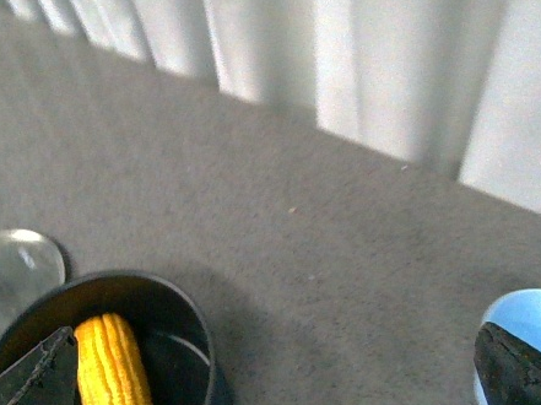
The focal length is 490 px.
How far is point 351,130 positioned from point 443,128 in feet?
0.34

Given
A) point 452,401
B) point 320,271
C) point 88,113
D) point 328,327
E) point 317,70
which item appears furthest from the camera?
point 88,113

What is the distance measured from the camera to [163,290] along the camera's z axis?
354mm

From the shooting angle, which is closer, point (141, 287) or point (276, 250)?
point (141, 287)

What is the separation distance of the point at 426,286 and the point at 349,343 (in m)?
0.09

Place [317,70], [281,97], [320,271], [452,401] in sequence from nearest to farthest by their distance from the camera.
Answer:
[452,401] → [320,271] → [317,70] → [281,97]

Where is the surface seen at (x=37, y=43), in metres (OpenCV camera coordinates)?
(-0.443, -0.303, 0.911)

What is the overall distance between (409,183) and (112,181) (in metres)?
0.34

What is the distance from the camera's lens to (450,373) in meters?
0.38

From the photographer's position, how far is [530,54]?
15.25 inches

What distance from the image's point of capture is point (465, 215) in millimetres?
494

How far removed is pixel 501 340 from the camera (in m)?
0.10

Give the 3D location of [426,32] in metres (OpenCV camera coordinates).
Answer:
(0.135, -0.148, 0.444)

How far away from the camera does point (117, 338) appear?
36.5cm

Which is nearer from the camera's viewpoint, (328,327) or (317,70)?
(328,327)

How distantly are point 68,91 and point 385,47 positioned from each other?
1.689 feet

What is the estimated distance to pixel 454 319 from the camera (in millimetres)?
412

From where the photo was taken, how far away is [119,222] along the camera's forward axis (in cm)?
53.4

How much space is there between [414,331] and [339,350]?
6.4 cm

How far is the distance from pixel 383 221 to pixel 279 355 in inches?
7.06

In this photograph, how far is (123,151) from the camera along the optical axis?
62.7 cm

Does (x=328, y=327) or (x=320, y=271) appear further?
(x=320, y=271)

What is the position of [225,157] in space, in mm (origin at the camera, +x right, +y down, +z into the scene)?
(-56, -54, 598)
